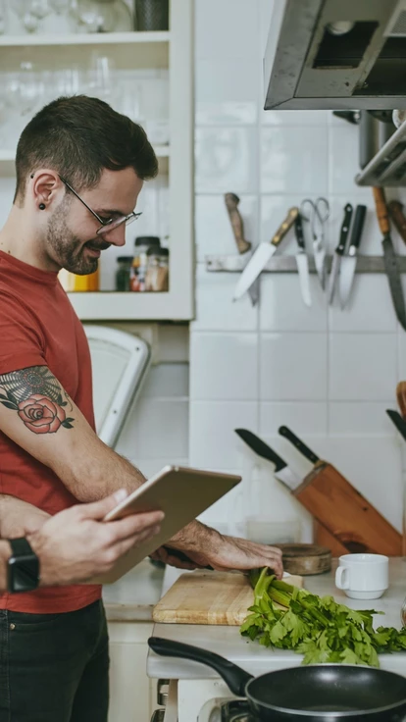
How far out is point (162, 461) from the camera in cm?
217

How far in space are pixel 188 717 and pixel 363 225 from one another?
1.29m

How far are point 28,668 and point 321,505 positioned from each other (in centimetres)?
84

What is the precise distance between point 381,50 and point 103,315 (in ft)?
3.61

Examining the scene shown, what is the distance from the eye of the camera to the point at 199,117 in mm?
2049

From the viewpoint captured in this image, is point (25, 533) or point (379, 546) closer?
point (25, 533)

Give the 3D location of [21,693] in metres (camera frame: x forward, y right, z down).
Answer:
(1.22, -0.27, 0.49)

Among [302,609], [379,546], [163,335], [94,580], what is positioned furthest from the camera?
[163,335]

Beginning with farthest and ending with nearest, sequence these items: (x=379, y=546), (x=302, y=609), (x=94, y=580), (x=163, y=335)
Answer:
(x=163, y=335) → (x=379, y=546) → (x=302, y=609) → (x=94, y=580)

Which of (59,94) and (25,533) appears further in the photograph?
(59,94)

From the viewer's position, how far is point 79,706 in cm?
142

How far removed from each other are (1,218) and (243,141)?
27.2 inches

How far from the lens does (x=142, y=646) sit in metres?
1.67

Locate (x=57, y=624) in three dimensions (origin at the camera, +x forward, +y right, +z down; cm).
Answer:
(127, -22, 41)

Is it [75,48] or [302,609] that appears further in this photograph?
[75,48]

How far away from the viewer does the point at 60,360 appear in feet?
4.39

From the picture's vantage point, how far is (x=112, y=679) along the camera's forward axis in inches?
66.2

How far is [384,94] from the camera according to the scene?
1115mm

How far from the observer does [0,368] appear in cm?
116

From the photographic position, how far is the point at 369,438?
202 centimetres

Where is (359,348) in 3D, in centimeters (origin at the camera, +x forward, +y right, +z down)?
(203, 39, -3)

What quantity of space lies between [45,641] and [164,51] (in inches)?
56.2

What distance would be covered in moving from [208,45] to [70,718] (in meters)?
1.55
